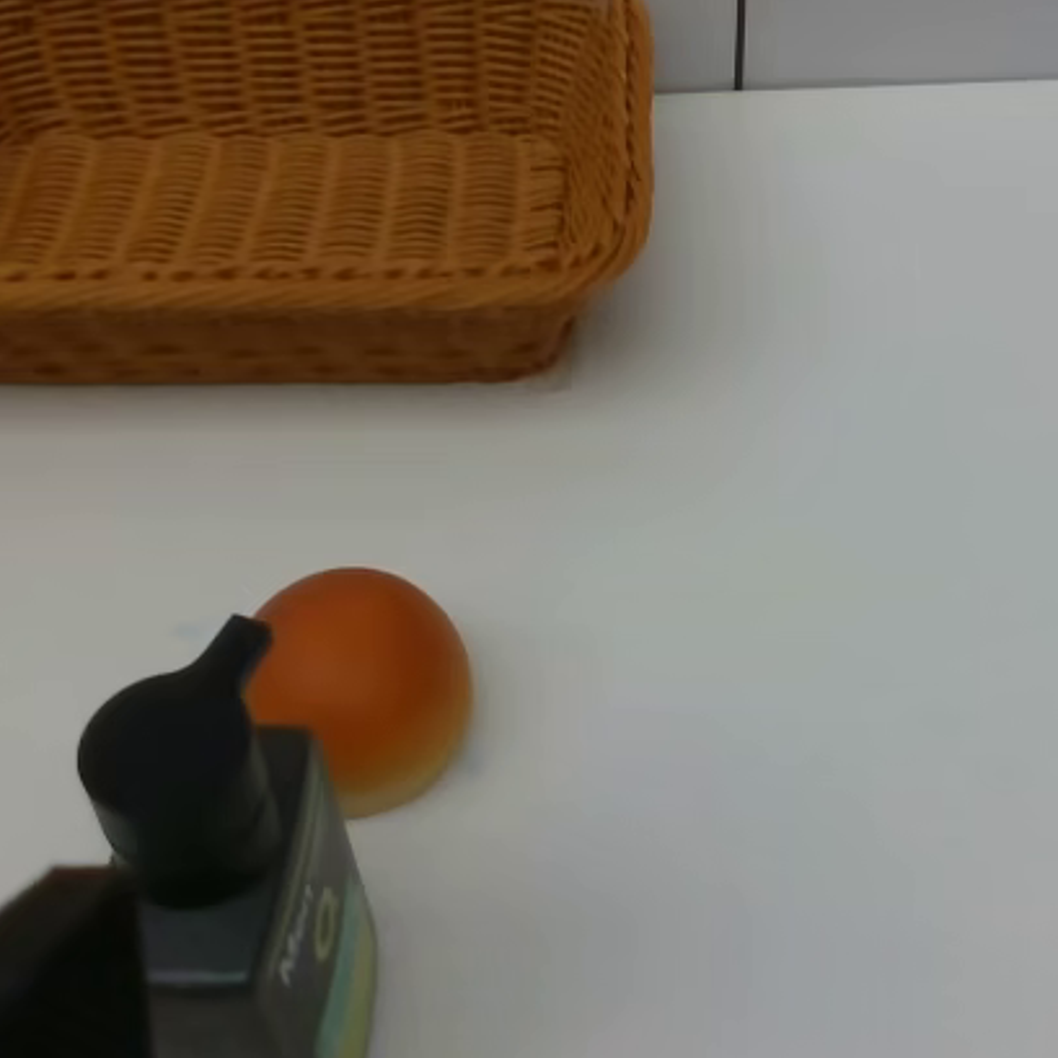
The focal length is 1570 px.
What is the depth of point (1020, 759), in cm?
44.4
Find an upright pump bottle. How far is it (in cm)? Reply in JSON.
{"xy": [252, 948], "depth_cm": 29.1}
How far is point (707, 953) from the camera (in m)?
0.406
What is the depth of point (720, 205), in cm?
61.8
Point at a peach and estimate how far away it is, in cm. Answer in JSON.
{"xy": [360, 681], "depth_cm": 40.7}
